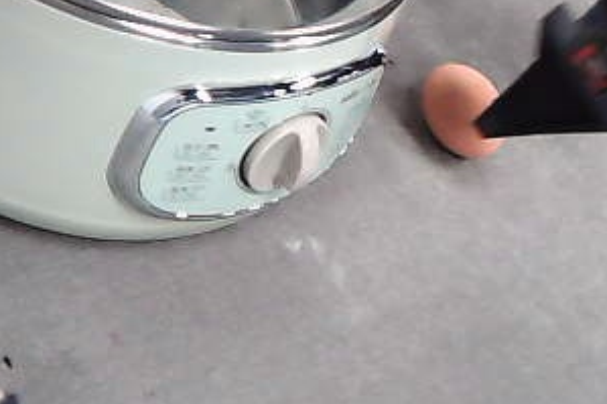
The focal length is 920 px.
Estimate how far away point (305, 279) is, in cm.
43.8
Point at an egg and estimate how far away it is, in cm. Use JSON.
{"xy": [461, 92], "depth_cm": 51.5}
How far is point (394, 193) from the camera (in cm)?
49.6
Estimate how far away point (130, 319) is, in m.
0.39
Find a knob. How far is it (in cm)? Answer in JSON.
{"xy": [285, 161], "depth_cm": 35.5}
